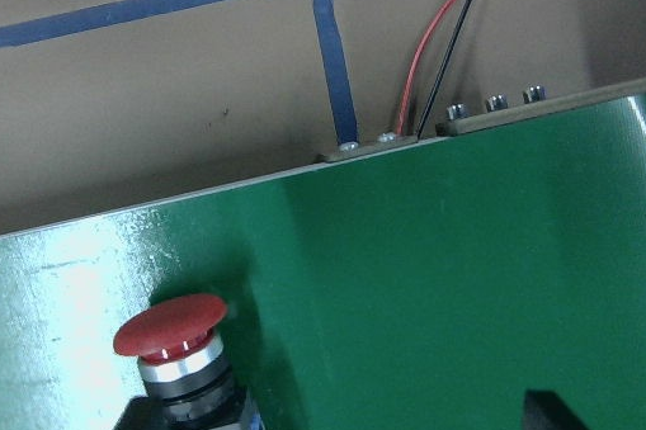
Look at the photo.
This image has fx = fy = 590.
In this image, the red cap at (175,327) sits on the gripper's left.
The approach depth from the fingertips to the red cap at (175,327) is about 4.2 centimeters.
